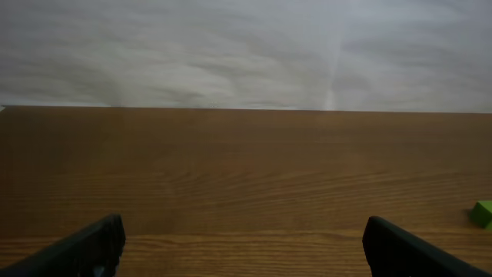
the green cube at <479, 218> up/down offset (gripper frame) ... Down by 170 mm
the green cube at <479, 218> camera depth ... 333 mm
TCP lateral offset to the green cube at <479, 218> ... Right by 309 mm
